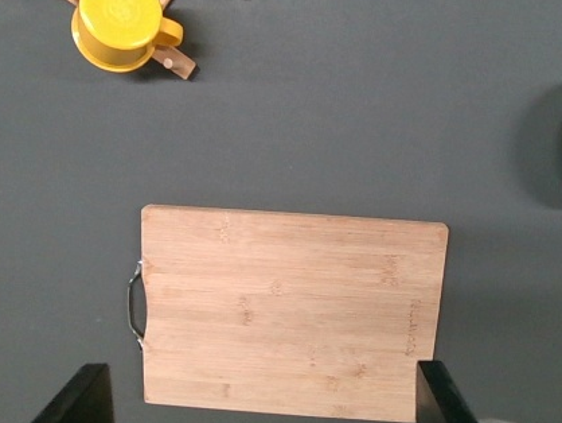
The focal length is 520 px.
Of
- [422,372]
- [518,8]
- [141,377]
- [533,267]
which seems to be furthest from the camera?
[141,377]

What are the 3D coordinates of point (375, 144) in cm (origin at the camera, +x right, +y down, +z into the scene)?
(10.0, -7.0, 54.6)

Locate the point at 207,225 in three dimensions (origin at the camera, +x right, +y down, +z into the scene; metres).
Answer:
(-0.079, 0.015, 0.567)

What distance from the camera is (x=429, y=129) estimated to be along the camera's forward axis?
539mm

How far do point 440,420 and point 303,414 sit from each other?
52.3cm

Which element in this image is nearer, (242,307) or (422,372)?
(422,372)

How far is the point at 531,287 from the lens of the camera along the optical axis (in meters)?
0.57

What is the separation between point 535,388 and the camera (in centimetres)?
59.5

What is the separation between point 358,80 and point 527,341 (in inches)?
13.77

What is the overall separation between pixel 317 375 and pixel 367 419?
0.08m

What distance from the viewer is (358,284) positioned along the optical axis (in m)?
0.57

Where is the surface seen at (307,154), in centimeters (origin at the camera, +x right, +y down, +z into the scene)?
(2.8, -6.1, 55.4)

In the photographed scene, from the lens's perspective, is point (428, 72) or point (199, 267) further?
point (199, 267)

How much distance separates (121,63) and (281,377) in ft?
1.24

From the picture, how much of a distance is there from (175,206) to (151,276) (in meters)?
0.08

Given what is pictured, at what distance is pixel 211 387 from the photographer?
2.002 feet

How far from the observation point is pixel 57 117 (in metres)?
0.56

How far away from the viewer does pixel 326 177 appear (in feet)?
1.83

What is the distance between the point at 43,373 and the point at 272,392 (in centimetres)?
27.4

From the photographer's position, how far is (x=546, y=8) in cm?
50.5

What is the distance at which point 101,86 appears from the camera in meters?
0.55

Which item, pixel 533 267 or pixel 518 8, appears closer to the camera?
pixel 518 8

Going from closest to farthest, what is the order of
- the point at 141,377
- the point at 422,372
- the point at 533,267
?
the point at 422,372, the point at 533,267, the point at 141,377
